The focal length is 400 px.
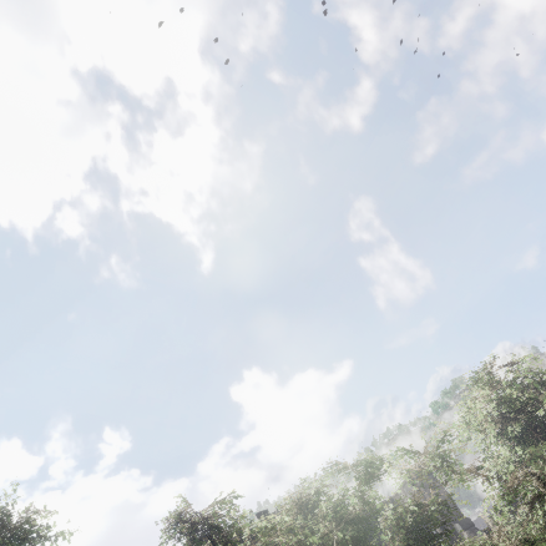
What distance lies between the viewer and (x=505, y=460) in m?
14.2

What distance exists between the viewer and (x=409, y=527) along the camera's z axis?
8381 mm

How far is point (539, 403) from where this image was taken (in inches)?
522

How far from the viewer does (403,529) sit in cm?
844

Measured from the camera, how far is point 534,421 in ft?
42.2

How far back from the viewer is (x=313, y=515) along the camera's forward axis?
1218 centimetres
